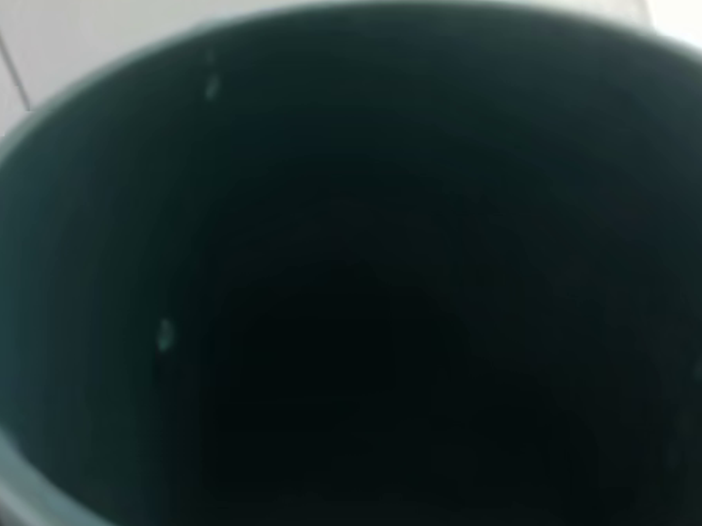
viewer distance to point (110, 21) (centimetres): 51.6
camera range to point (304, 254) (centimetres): 14.8
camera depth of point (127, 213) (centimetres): 12.2
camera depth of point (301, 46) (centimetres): 12.7
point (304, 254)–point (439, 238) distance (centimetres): 2.1
